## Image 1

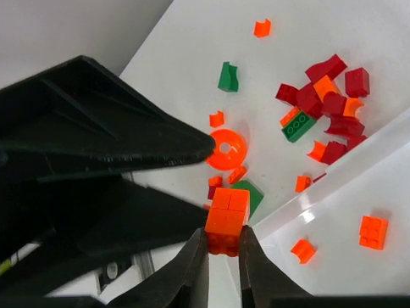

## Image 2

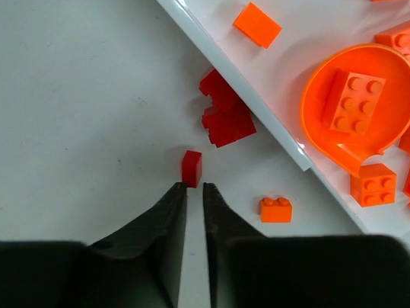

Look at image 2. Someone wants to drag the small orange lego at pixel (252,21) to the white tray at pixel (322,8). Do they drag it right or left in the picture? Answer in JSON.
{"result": "right"}
